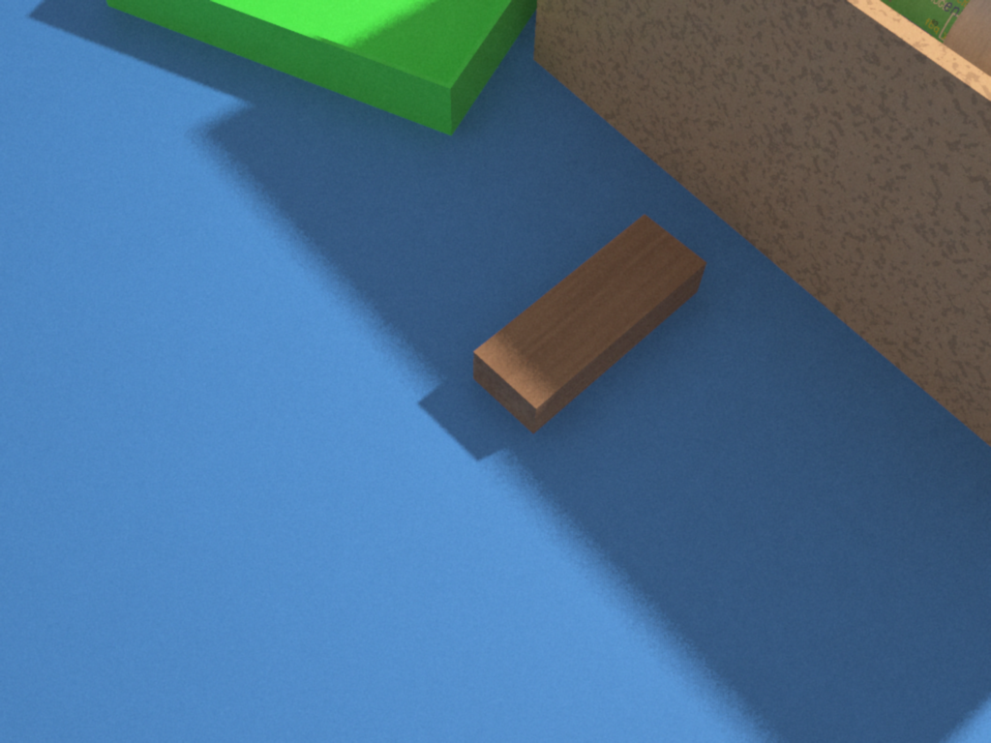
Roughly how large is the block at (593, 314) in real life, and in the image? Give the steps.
Actual size ≈ 9.1 cm
Edges: (496, 399), (678, 241)
Apparent size = √((678 - 496)² + (399 - 241)²) = 241 px
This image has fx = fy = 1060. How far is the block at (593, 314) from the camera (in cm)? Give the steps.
Distance from the camera = focal length · actual size / apparent size = 1060 · 9.1 / 241 = 40.0 cm
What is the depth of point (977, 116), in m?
0.30
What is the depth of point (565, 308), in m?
0.38
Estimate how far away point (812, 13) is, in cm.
32.6
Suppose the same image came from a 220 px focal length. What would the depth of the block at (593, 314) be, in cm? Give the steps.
Distance from the camera = focal length · actual size / apparent size = 220 · 9.1 / 241 = 8.3 cm
